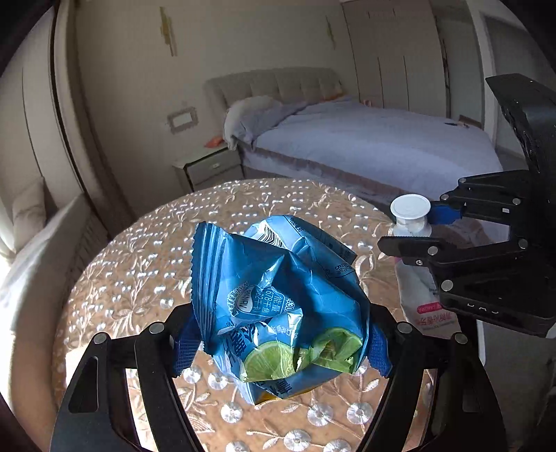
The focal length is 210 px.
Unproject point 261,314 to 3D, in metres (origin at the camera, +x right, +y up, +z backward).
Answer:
(-0.006, -0.029, -0.073)

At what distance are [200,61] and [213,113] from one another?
1.838 feet

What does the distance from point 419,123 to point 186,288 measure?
1.708 metres

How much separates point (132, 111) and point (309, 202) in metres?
1.720

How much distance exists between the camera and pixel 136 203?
1548mm

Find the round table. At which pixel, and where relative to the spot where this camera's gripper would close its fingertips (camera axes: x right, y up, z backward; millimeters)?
(146, 264), offset (-273, -30, -248)

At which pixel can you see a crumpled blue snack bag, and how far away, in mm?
[278,303], 72 mm

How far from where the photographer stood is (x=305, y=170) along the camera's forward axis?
1193mm

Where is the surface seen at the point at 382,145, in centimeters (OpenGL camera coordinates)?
(46.5, 39.2, -82.0)

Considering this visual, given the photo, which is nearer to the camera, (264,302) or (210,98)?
(264,302)

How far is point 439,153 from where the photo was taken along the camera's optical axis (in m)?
0.674

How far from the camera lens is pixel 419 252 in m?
0.113

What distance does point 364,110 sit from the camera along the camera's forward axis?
1.778 metres

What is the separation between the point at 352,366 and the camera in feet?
0.247

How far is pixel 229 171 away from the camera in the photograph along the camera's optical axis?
1.618 meters

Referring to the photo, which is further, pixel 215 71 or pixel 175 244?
pixel 215 71

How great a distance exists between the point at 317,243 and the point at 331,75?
310.5 centimetres

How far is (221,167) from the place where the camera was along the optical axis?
1.560 metres

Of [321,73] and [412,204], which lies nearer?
[412,204]
